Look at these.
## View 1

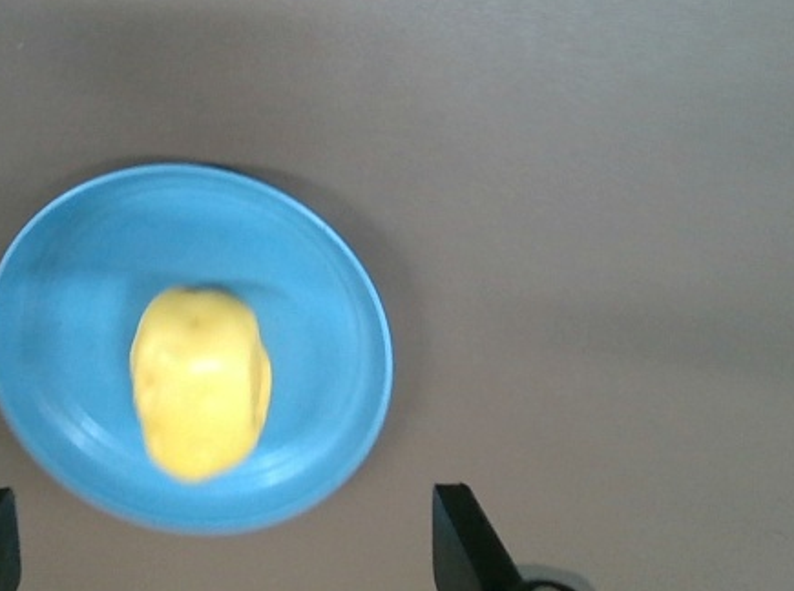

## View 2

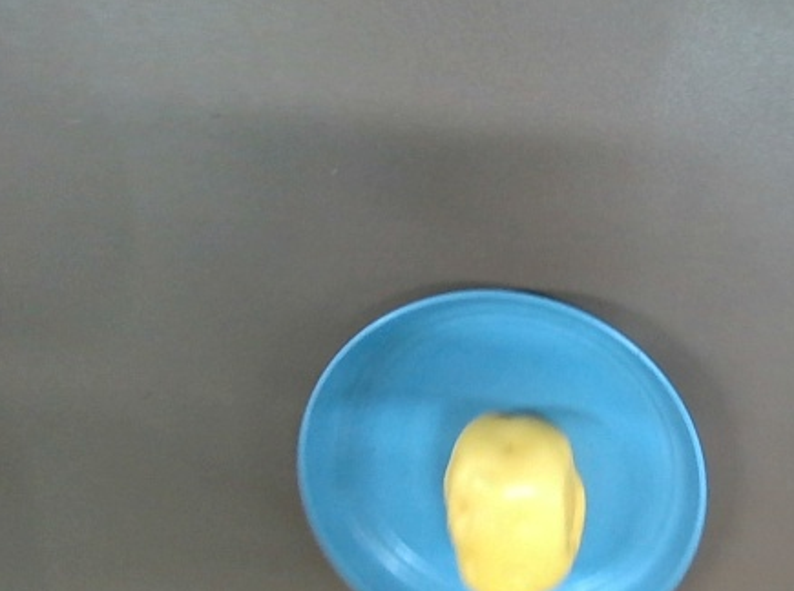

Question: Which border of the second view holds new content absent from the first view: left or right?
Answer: Left

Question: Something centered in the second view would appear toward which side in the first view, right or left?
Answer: Left

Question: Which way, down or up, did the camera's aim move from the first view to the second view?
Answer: Up

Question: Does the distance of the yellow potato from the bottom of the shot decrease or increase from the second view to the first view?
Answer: Increase

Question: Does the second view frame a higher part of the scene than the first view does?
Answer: Yes

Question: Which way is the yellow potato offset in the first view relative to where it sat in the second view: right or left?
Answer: Left

